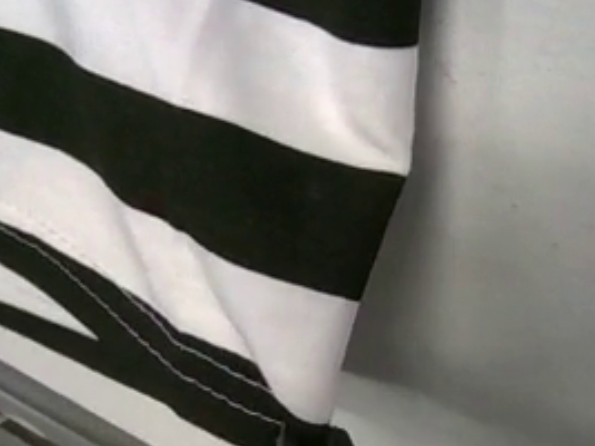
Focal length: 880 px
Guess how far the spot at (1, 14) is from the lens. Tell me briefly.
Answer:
180 millimetres or so.
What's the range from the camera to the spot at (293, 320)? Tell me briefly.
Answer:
Approximately 141 millimetres.
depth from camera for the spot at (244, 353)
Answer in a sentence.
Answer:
The spot at (244, 353) sits about 150 millimetres away.
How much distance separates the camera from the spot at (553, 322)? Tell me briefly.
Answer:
Somewhere near 138 millimetres.
